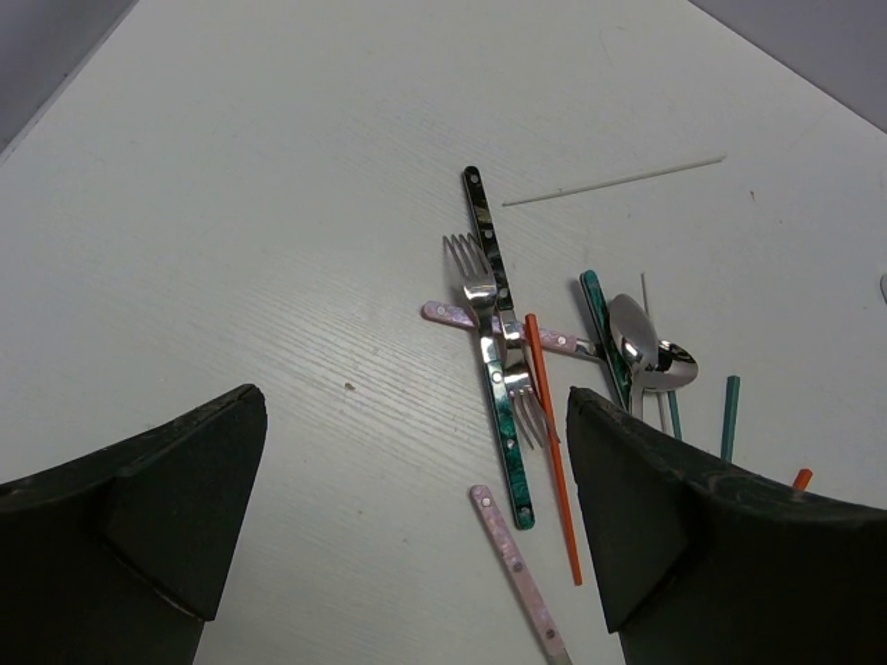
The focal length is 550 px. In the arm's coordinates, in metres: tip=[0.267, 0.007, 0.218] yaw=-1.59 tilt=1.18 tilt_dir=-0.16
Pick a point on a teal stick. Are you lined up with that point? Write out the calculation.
Teal stick: pixel (731, 408)
Going straight down, the gripper lands at: (324, 449)
Gap right in the image ≈ 0.316 m
Gap up in the image ≈ 0.037 m
Image right, in the arm's axes = (cos(yaw), sin(yaw)) = (cos(-1.59), sin(-1.59)) = (-0.019, -1.000)
Image up, in the arm's axes = (-sin(yaw), cos(yaw)) = (1.000, -0.019)
Move = gap right × image right + gap up × image up = 0.316 × (-0.019, -1.000) + 0.037 × (1.000, -0.019) = (0.031, -0.317) m
Target = tip + move = (0.267, 0.007) + (0.031, -0.317) = (0.298, -0.310) m
Distance to move = √(0.031² + (-0.317)²) = 0.319 m
Lined up (within 0.02 m)? 0.319 ≥ 0.02, so no
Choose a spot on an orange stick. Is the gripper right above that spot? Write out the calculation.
Orange stick: pixel (531, 329)
Going straight down, the gripper lands at: (324, 449)
Gap right in the image ≈ 0.136 m
Gap up in the image ≈ 0.085 m
Image right, in the arm's axes = (cos(yaw), sin(yaw)) = (cos(-1.59), sin(-1.59)) = (-0.019, -1.000)
Image up, in the arm's axes = (-sin(yaw), cos(yaw)) = (1.000, -0.019)
Move = gap right × image right + gap up × image up = 0.136 × (-0.019, -1.000) + 0.085 × (1.000, -0.019) = (0.082, -0.138) m
Target = tip + move = (0.267, 0.007) + (0.082, -0.138) = (0.349, -0.131) m
Distance to move = √(0.082² + (-0.138)²) = 0.161 m
Lined up (within 0.02 m)? 0.161 ≥ 0.02, so no
